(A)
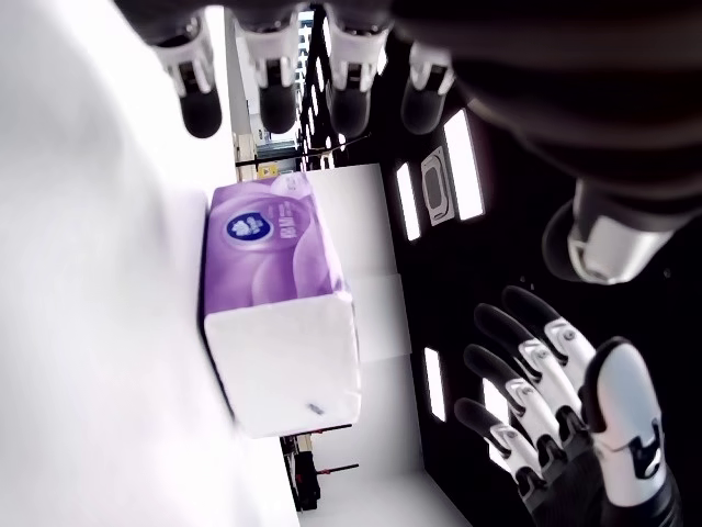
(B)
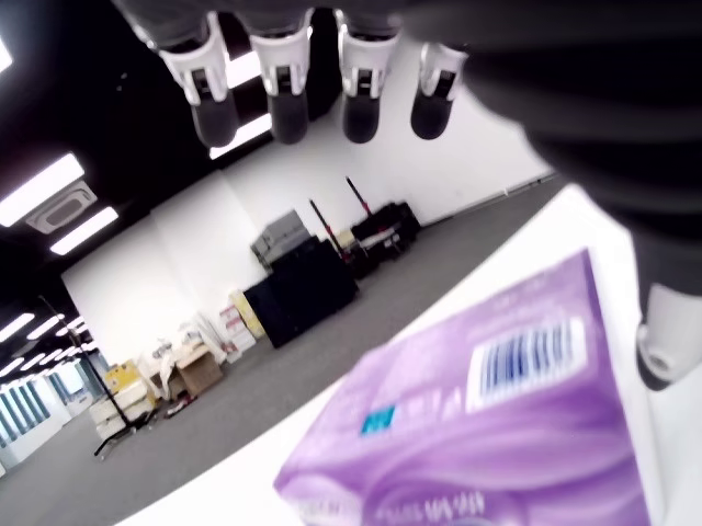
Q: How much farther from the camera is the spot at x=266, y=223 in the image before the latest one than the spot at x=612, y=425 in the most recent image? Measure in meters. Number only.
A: 0.142
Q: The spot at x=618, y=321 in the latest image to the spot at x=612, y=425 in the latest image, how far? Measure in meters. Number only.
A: 0.154
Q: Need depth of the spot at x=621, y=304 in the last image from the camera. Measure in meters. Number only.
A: 0.242
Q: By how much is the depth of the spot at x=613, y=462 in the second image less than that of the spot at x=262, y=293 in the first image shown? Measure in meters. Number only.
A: 0.095
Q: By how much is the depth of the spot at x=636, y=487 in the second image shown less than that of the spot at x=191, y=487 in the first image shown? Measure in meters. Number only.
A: 0.026
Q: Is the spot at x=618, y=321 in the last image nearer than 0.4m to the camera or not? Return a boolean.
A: true
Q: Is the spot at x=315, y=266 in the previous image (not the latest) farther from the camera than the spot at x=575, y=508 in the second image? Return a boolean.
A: true
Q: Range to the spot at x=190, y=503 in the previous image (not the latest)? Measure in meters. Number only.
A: 0.120
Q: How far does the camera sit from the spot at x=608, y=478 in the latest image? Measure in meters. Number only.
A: 0.104
